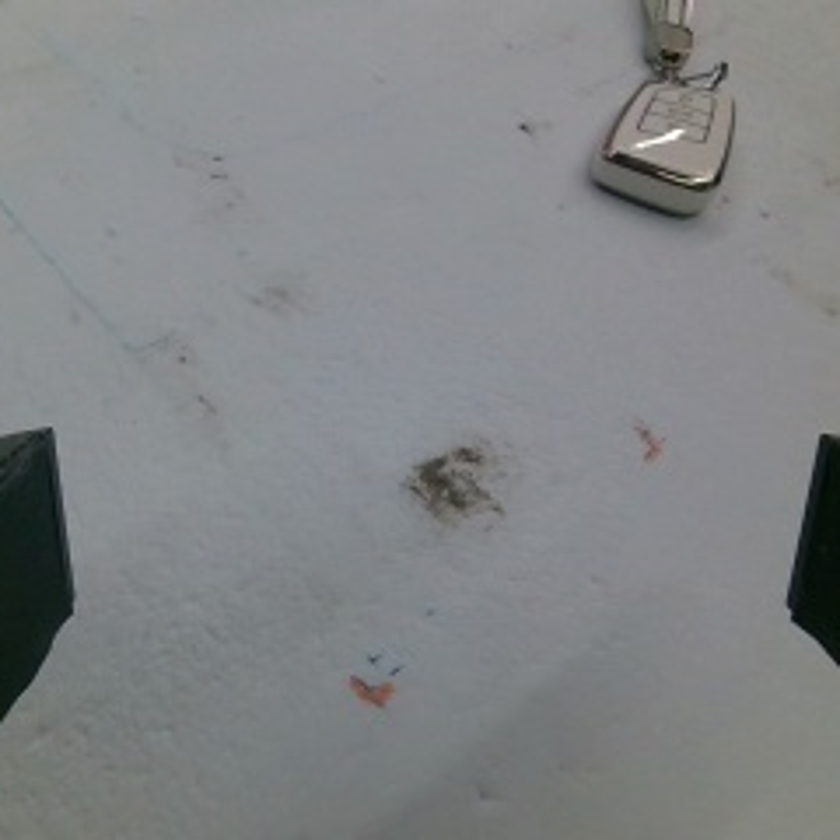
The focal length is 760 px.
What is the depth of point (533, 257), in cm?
23.8
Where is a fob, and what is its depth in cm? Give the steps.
Position in the image: (659, 159)
Endpoints: (619, 123), (723, 164)
Apparent size = sqrt((723 - 619)^2 + (164 - 123)^2) = 112 px
Actual size ≈ 3.7 cm
Distance = focal length * actual size / apparent size = 760 * 3.7 / 112 = 25.1 cm
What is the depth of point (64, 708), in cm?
14.5
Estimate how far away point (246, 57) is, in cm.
28.6
